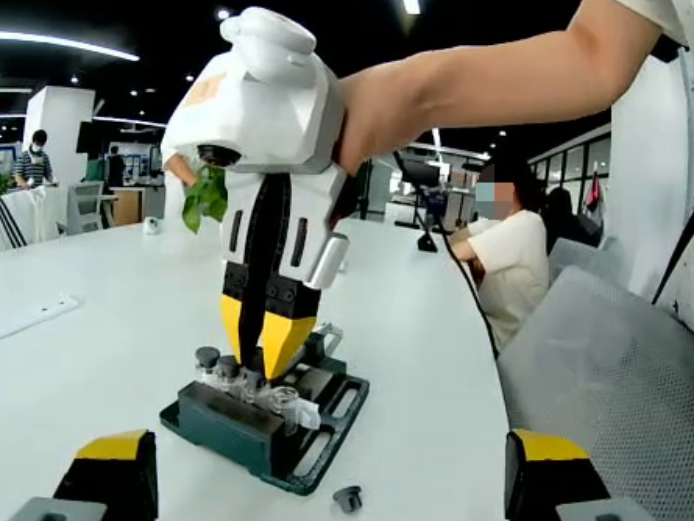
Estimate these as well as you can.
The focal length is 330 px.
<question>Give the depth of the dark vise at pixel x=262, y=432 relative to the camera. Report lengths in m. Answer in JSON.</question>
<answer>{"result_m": 0.18}</answer>
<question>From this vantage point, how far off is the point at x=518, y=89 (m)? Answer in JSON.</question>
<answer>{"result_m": 0.17}</answer>
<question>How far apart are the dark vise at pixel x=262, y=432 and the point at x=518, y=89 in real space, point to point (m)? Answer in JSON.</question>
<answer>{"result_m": 0.27}</answer>
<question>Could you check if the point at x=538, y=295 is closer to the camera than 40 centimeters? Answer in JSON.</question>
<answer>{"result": false}</answer>
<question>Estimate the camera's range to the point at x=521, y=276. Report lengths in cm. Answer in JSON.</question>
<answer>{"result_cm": 100}</answer>
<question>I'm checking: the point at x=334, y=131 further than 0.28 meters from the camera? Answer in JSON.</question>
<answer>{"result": false}</answer>
